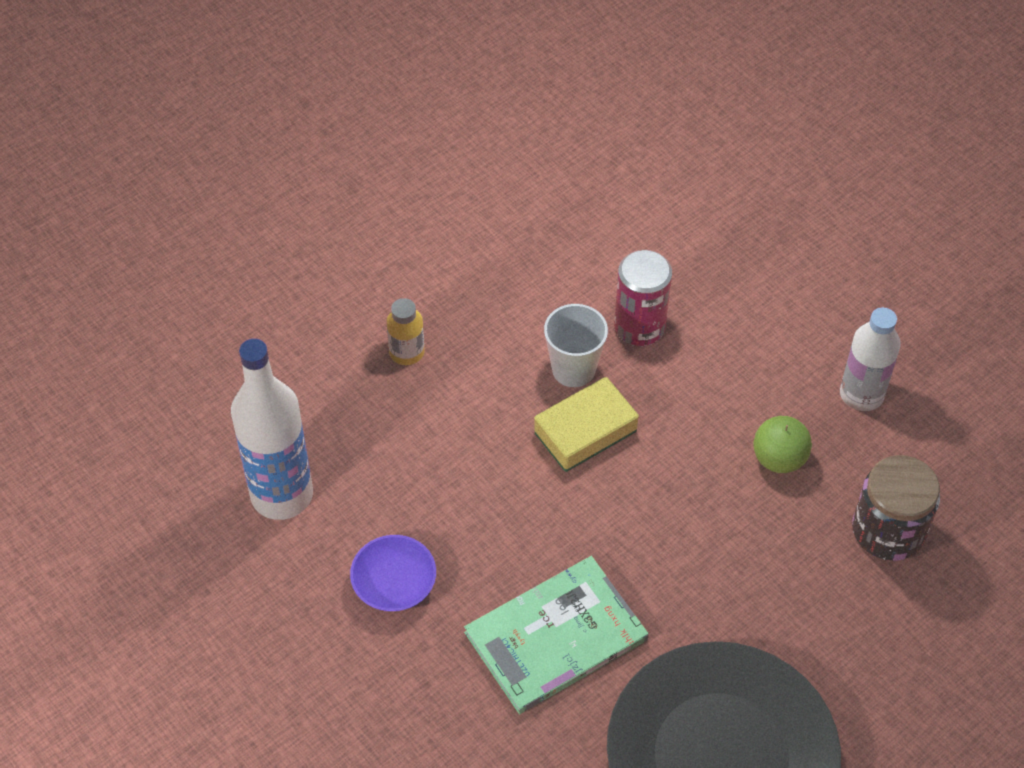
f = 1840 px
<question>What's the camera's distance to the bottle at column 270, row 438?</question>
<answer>Roughly 2.05 m from the viewpoint.</answer>
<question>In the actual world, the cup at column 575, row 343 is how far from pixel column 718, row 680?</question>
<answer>It comes to 0.48 m.</answer>
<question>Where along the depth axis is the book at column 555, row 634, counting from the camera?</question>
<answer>Approximately 2.10 m.</answer>
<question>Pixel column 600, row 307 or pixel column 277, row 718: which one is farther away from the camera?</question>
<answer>Pixel column 600, row 307 is further away.</answer>
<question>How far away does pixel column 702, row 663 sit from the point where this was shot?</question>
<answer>Estimated at 2.08 m.</answer>
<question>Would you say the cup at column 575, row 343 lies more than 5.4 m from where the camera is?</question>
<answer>No</answer>
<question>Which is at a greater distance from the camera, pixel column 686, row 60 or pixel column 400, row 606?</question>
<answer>It's pixel column 686, row 60.</answer>
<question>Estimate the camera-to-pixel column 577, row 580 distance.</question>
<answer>I'd estimate 2.14 m.</answer>
